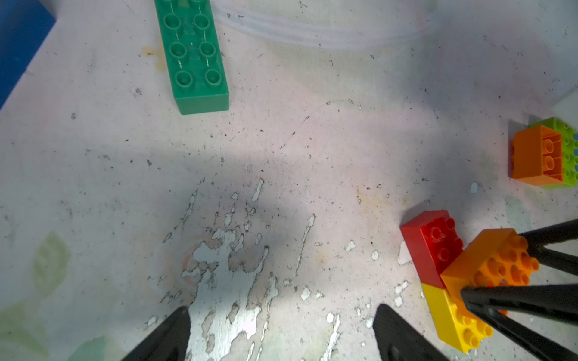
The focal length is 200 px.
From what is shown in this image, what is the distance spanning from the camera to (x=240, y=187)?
140 millimetres

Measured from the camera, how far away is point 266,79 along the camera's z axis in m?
0.15

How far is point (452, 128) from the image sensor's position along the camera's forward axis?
0.19m

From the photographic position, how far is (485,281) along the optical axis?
131 mm

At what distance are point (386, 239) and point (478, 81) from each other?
19.1 centimetres

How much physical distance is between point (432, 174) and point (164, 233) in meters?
0.22

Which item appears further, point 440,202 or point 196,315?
point 440,202

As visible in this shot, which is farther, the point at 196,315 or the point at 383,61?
the point at 383,61

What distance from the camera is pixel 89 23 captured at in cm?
12.7

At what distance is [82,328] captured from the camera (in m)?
0.11

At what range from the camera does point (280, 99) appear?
153mm

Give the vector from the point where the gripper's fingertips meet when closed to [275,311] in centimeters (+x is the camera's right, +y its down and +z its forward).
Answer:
(-0.5, 2.5, 4.3)

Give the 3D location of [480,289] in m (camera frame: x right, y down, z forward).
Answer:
(0.124, 0.056, 0.126)

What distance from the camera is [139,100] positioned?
0.13 metres

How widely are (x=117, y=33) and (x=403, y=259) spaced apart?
25.5 cm

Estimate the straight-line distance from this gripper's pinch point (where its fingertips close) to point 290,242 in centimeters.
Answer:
5.3

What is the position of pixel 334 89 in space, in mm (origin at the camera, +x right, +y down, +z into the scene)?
(43, -79, 166)

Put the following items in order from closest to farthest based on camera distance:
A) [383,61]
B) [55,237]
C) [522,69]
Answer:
1. [55,237]
2. [383,61]
3. [522,69]

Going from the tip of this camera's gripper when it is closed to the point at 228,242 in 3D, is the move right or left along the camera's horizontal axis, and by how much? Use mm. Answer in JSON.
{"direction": "left", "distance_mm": 36}

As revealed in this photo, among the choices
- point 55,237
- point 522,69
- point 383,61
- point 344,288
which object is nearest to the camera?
point 55,237

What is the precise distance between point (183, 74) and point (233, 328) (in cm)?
14.9

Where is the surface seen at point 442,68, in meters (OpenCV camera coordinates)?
(0.156, -0.114, 0.198)

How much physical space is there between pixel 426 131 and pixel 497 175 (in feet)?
0.31

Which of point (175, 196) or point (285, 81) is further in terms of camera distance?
point (285, 81)

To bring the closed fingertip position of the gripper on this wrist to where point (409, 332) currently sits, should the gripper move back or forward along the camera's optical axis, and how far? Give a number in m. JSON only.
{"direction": "back", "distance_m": 0.022}

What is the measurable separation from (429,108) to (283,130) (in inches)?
5.72

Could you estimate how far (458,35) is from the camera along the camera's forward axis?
0.21 meters
